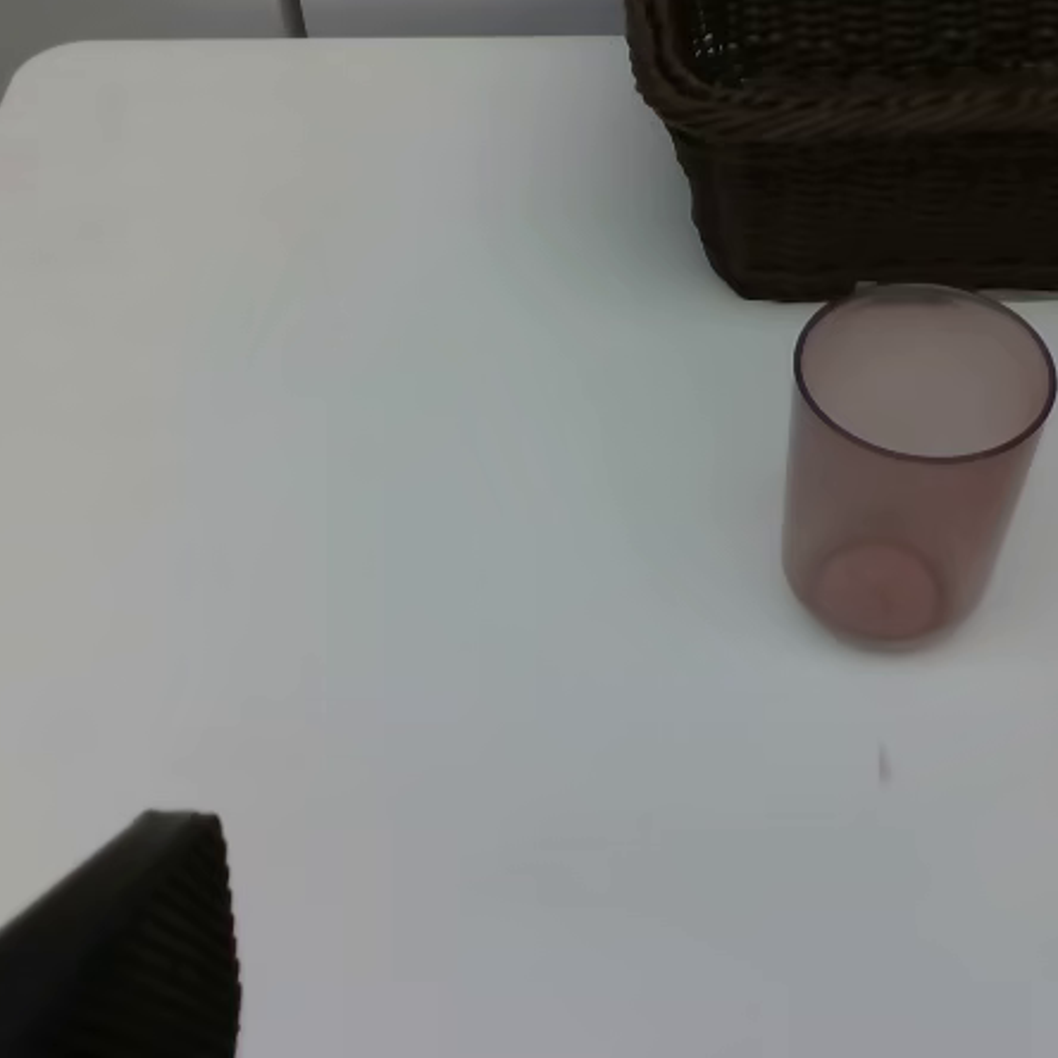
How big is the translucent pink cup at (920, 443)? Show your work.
Physical span ~ 10.3 cm
Edge pixels: (909, 641), (930, 286)
Span in the image = sqrt((930 - 909)**2 + (641 - 286)**2) = 356 px
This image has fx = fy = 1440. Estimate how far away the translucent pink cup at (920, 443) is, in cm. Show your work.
Depth = focal length * physical span / span in the image = 1440 * 10.3 / 356 = 41.7 cm
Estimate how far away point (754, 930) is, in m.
0.381
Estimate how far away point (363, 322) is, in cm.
53.0
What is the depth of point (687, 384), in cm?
51.1
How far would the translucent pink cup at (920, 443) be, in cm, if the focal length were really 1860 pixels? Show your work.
Depth = focal length * physical span / span in the image = 1860 * 10.3 / 356 = 53.8 cm
